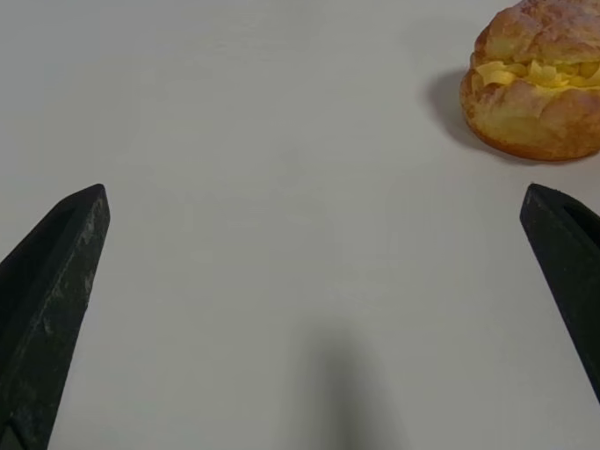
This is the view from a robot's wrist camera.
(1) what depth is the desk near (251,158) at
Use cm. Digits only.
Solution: 27.2
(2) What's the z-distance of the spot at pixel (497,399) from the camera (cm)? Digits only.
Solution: 18.4
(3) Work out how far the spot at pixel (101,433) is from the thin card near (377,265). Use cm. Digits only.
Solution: thin card not found
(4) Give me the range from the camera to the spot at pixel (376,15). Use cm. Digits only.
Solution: 36.6
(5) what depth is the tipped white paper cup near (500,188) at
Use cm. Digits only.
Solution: not in the image
